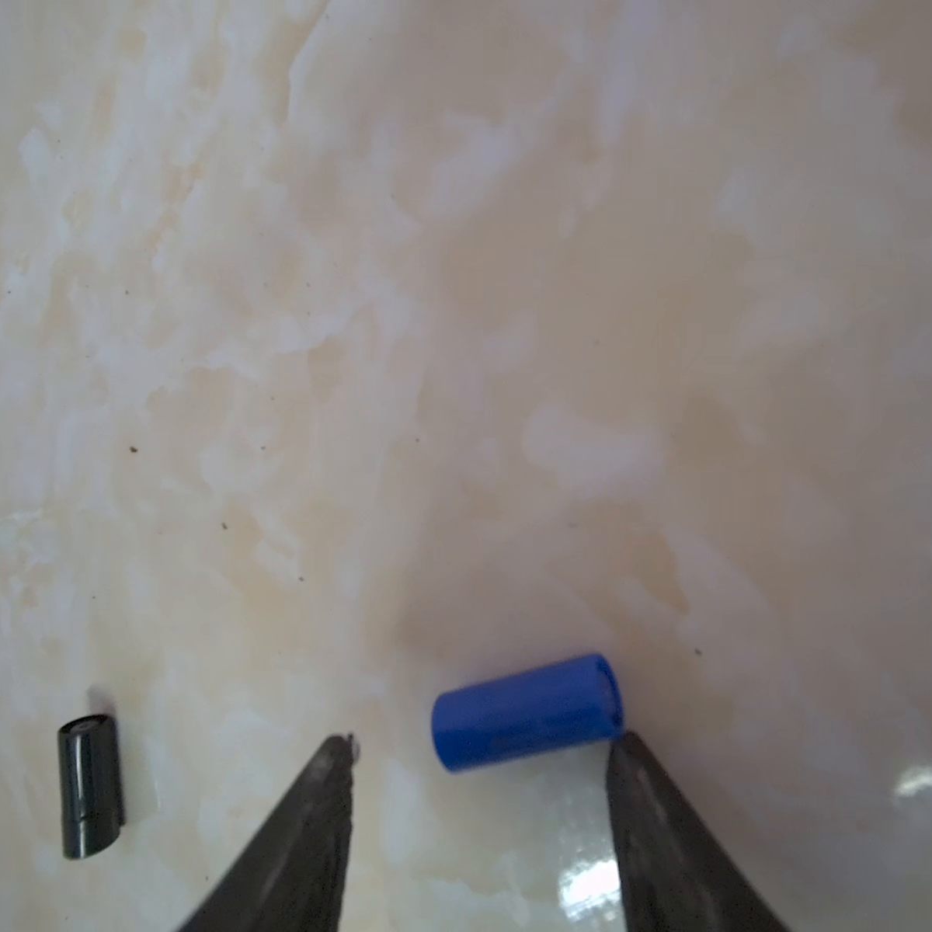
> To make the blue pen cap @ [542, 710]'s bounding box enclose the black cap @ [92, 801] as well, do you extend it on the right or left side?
left
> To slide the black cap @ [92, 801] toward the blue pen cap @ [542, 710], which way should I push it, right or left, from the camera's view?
right
